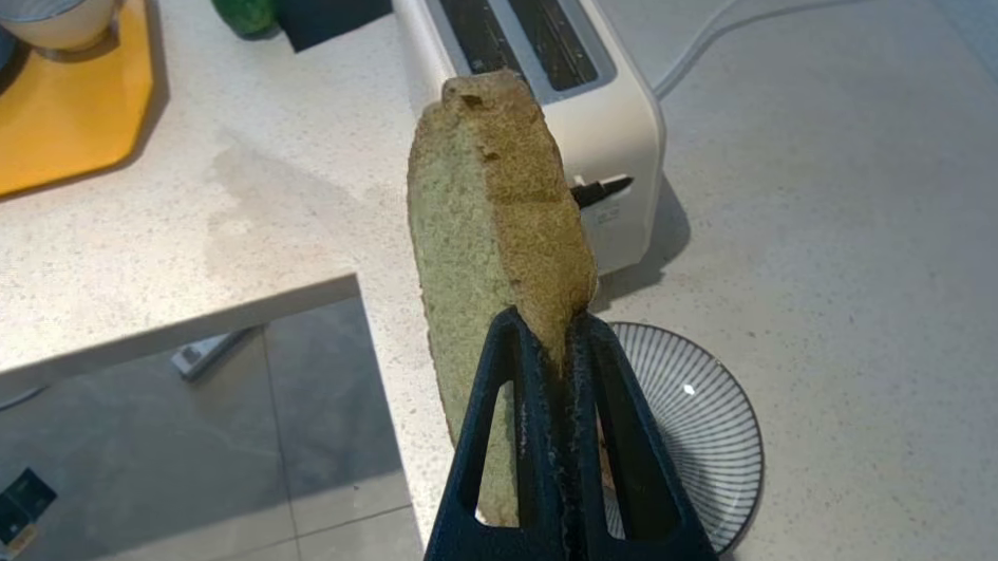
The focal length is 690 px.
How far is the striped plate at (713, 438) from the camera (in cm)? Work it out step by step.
Actual span ≈ 14.1 cm
Edge pixels: (664, 329), (750, 520)
Span in the image = sqrt((750 - 664)^2 + (520 - 329)^2) = 209 px
Depth = focal length * actual span / span in the image = 690 * 14.1 / 209 = 46.6 cm
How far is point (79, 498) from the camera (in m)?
1.352
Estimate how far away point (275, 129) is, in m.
0.621
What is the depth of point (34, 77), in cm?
66.2
